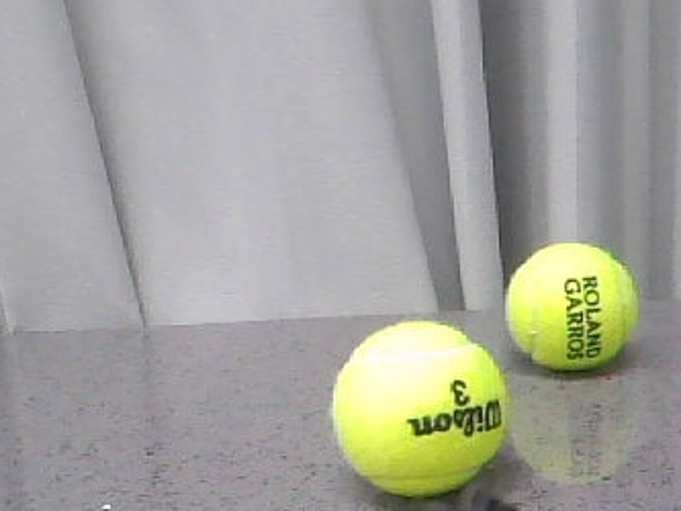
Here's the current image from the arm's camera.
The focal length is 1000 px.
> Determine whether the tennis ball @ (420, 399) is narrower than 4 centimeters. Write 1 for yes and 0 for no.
0
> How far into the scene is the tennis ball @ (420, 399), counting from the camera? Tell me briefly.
It's roughly 36.6 centimeters from the lens.
